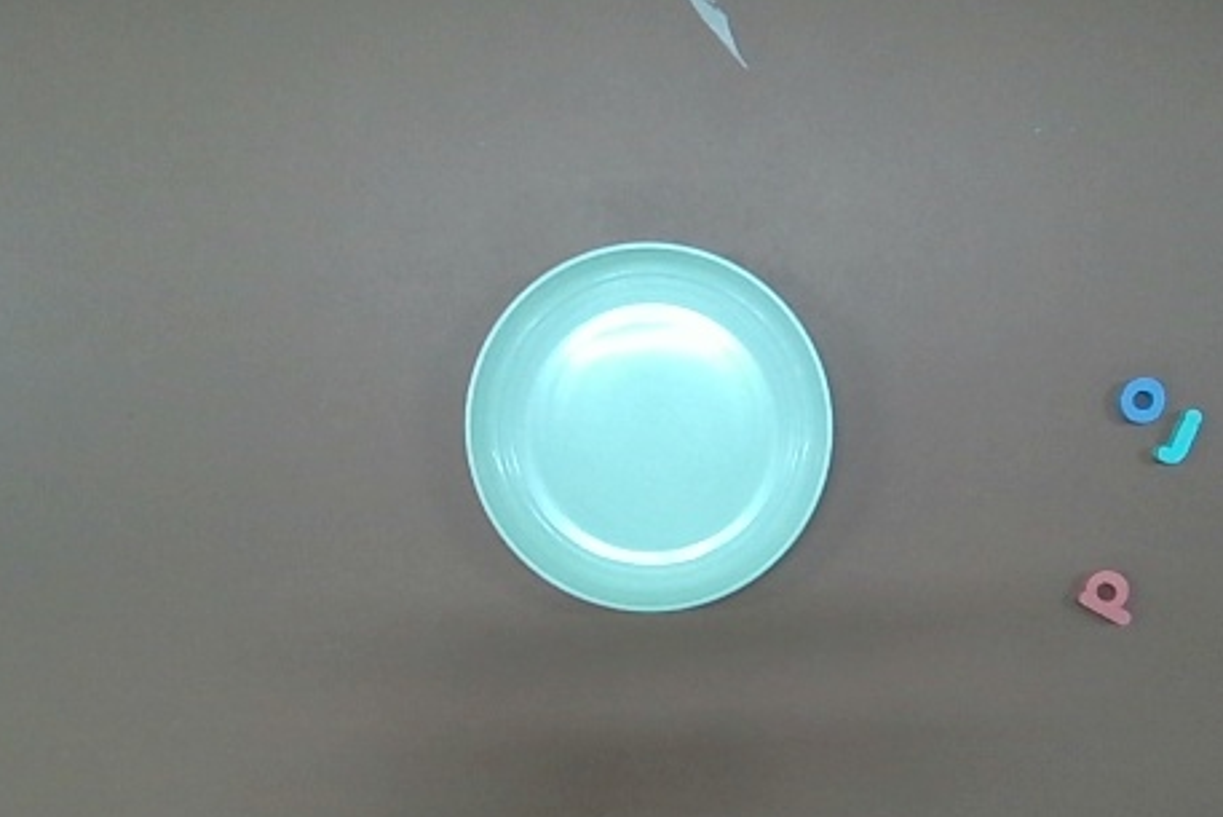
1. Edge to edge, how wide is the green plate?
Approx. 196 mm.
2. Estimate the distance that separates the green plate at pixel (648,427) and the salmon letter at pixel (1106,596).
Approx. 276 mm.
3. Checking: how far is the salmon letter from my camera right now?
Approx. 587 mm.
